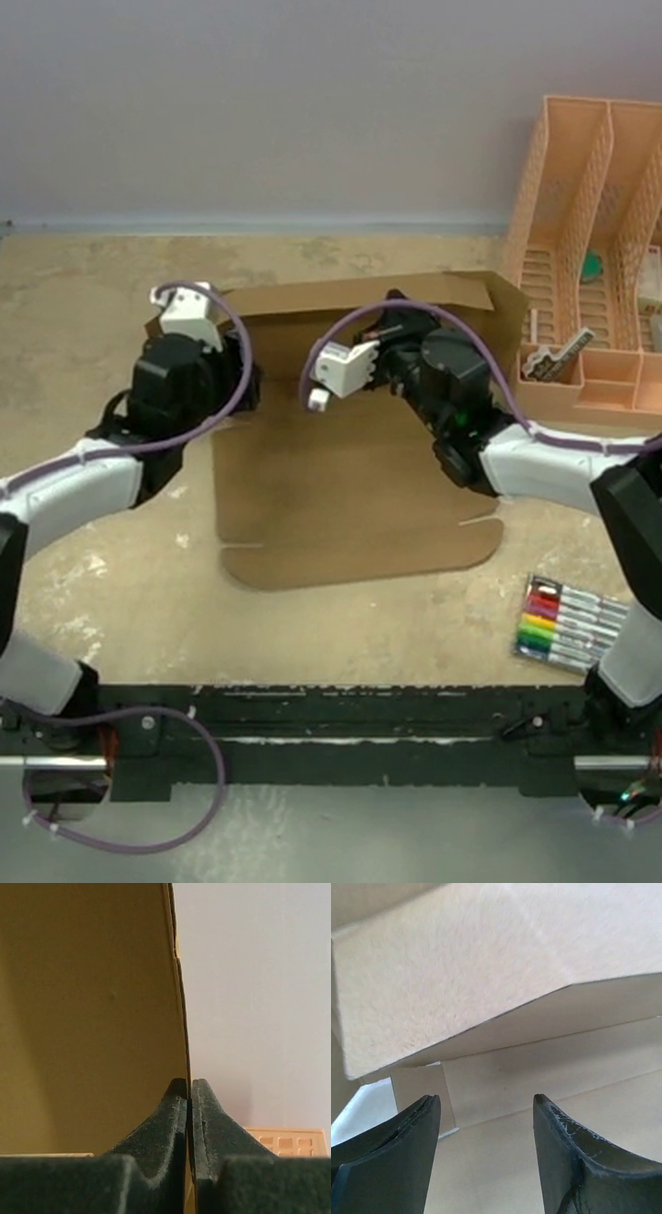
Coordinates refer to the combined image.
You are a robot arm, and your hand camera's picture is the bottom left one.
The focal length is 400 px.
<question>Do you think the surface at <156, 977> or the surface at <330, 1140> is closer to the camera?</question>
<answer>I'd say the surface at <156, 977>.</answer>
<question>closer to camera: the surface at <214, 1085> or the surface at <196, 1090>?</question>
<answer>Should be the surface at <196, 1090>.</answer>
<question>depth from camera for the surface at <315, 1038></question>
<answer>45.0 centimetres, roughly.</answer>
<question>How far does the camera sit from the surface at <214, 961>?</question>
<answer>It's about 44.4 centimetres away.</answer>
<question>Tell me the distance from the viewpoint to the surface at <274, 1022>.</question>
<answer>Around 45.4 centimetres.</answer>
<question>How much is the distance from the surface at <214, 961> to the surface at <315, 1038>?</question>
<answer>They're about 14.7 centimetres apart.</answer>
